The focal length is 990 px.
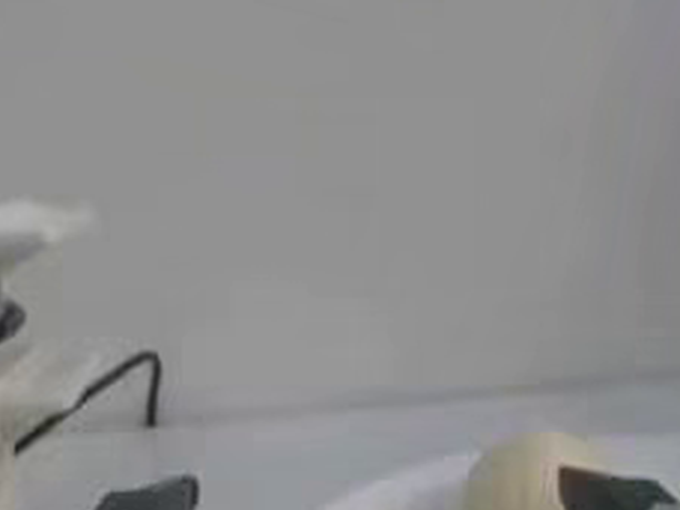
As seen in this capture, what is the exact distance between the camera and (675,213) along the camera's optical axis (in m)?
0.708

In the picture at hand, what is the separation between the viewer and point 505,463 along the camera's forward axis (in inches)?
18.72

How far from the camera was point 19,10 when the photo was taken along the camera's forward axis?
2.252 ft

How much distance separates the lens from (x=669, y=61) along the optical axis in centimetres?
69.2

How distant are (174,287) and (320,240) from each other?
0.110 meters

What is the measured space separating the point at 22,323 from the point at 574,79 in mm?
443

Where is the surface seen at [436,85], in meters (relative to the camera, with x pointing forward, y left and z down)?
(0.690, -0.068, -0.118)

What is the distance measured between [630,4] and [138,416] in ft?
1.495

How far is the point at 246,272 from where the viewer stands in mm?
704

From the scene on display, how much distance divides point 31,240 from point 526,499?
0.847ft

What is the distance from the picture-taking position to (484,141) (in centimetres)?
69.7

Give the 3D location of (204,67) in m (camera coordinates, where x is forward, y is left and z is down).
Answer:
(0.687, 0.094, -0.130)

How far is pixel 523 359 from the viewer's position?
2.370ft

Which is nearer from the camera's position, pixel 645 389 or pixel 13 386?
pixel 13 386

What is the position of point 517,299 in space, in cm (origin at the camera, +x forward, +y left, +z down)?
(71.2, -12.9, 3.3)

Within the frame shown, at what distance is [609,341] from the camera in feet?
2.373

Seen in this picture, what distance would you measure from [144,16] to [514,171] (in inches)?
11.01

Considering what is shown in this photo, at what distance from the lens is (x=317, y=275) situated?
2.316 ft

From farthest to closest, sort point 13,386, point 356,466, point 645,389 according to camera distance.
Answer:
1. point 645,389
2. point 356,466
3. point 13,386

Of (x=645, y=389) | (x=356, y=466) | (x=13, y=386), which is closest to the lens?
(x=13, y=386)

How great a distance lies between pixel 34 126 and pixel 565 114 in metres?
0.374

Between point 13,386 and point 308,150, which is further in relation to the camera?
point 308,150

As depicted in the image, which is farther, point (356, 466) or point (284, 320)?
point (284, 320)
